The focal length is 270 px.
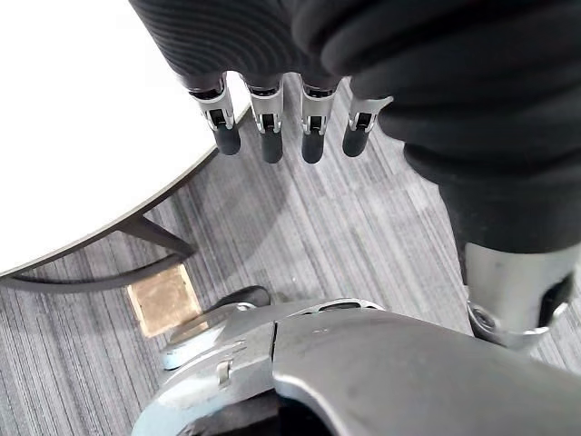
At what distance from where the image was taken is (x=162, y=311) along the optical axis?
0.57 m

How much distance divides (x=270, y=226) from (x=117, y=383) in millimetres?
427

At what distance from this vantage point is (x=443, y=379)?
81mm

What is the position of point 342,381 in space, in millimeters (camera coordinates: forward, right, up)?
(89, 14, -50)

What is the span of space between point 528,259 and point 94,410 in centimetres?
71.7

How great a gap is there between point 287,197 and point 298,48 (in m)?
0.56

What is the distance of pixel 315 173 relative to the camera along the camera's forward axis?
0.66 m

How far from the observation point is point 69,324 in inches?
21.22

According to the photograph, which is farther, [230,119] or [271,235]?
[271,235]

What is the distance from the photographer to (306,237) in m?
0.63

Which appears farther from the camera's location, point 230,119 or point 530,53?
point 230,119

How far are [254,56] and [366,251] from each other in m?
0.60

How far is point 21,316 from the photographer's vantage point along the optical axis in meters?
0.53

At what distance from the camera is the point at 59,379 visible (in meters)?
0.52

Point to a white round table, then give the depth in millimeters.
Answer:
(73,136), 261 millimeters

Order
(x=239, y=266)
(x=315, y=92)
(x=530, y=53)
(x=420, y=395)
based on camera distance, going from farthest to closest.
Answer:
(x=239, y=266), (x=315, y=92), (x=420, y=395), (x=530, y=53)

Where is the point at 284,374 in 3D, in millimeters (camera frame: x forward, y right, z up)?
(102, -5, -55)

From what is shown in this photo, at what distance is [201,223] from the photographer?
600 millimetres
